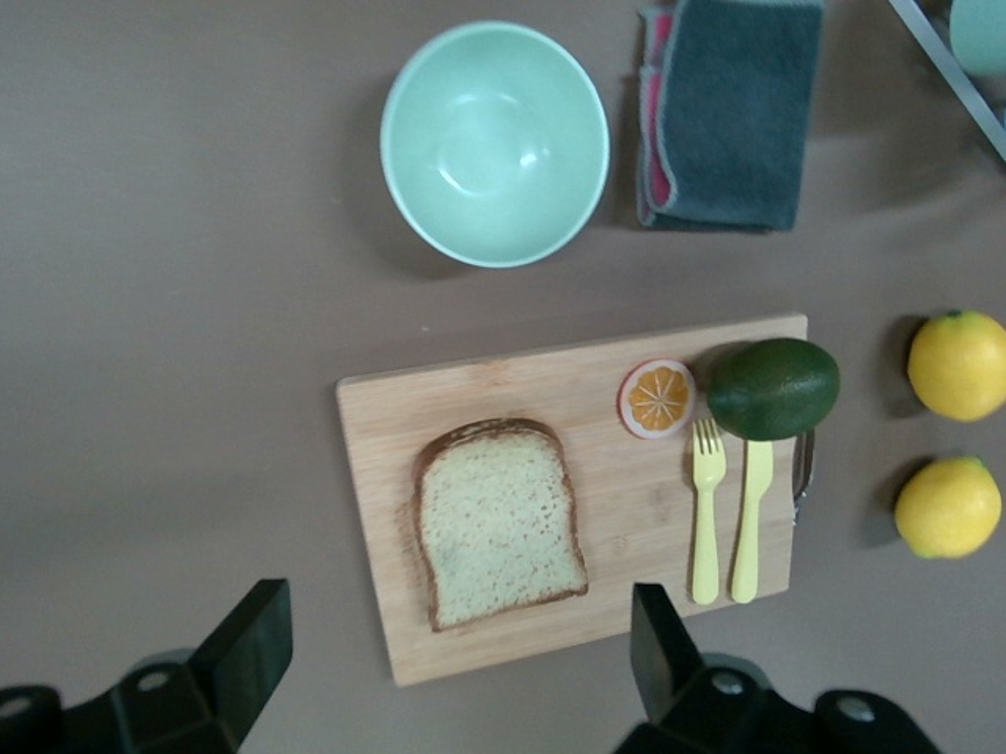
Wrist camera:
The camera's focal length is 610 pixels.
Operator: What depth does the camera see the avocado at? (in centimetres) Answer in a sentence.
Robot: The depth of the avocado is 37.7 cm.
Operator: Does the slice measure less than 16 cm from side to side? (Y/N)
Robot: Y
